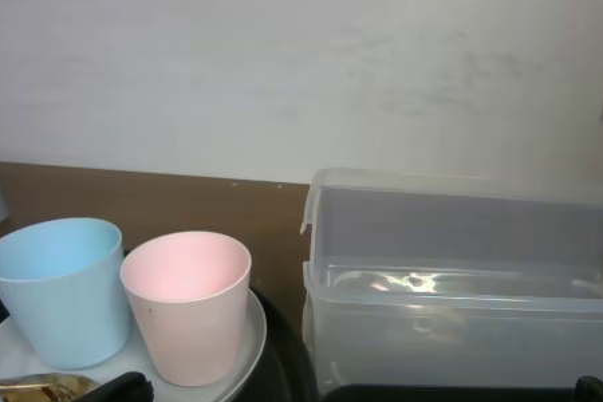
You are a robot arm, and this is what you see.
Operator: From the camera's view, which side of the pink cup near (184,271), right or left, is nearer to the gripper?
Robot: right
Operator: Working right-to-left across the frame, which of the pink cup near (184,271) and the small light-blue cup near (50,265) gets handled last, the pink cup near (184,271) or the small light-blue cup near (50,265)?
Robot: the small light-blue cup
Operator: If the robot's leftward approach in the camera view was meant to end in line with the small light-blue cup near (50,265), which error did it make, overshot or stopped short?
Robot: stopped short
